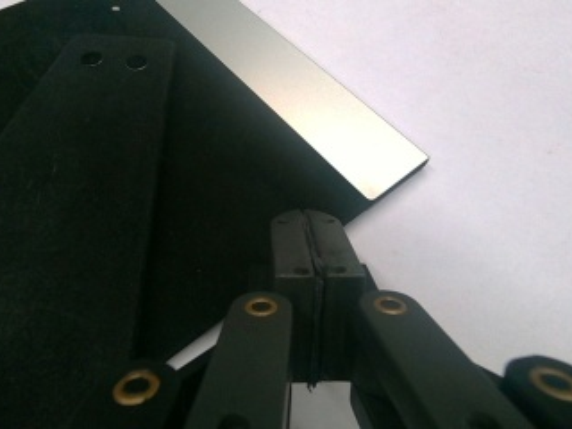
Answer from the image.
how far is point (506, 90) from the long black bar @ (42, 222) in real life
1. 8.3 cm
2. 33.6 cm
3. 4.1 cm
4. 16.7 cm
4. 16.7 cm
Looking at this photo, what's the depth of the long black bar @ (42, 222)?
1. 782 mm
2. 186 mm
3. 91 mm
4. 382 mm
3. 91 mm
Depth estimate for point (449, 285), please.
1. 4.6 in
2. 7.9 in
1. 4.6 in
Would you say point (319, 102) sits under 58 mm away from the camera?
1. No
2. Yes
1. No
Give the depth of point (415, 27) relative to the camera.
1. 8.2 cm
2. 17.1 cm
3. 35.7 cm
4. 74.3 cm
2. 17.1 cm
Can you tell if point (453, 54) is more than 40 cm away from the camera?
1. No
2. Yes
1. No
